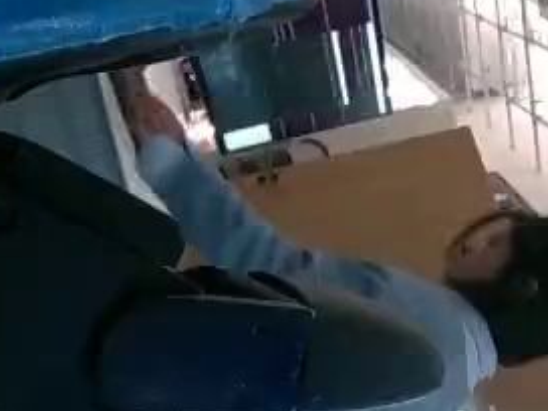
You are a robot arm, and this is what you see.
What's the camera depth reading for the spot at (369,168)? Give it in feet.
12.8 feet
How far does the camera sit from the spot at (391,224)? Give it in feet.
12.3 feet
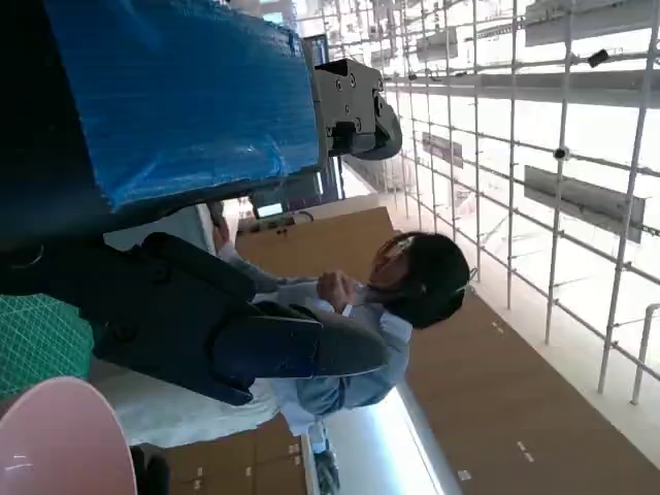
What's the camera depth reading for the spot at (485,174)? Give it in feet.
12.7 feet
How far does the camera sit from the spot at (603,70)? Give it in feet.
7.9 feet
